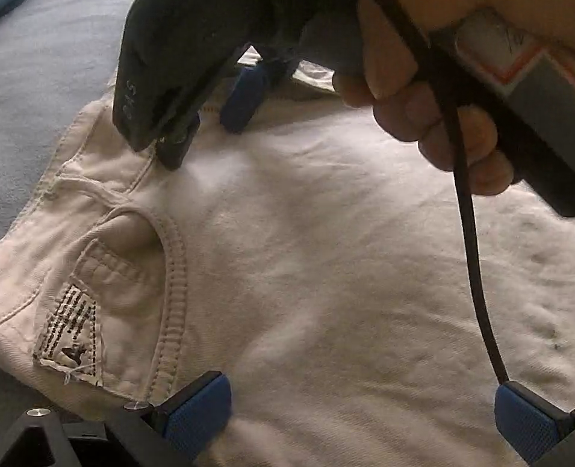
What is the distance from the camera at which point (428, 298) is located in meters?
0.15

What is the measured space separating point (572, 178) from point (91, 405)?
0.15 metres

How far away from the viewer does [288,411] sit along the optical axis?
0.412 ft

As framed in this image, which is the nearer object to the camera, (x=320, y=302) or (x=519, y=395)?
(x=519, y=395)

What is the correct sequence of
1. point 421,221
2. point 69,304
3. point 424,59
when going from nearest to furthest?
point 424,59 → point 69,304 → point 421,221

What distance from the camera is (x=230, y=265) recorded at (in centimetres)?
15.7

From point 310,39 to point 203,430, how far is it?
115mm

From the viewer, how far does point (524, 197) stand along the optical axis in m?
0.19

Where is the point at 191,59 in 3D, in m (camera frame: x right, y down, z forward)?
(-0.030, -0.052, 0.125)

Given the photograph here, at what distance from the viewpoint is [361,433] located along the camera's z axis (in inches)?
4.81

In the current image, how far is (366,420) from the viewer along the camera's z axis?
0.12 m

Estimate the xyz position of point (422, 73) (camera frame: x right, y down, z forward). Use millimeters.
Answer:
(33, -41, 105)

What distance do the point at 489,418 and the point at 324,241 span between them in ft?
0.28

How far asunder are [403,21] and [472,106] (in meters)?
0.03

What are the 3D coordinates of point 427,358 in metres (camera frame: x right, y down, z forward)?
(0.046, 0.041, 0.139)

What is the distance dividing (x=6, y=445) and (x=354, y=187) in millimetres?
158

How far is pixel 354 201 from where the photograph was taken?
182mm

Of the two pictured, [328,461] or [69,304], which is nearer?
[328,461]

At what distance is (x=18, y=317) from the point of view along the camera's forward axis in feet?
0.45

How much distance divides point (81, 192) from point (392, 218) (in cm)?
13.8

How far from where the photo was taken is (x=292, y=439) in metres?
0.12

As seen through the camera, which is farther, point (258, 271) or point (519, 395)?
point (258, 271)

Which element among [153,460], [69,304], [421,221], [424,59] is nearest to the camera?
[153,460]
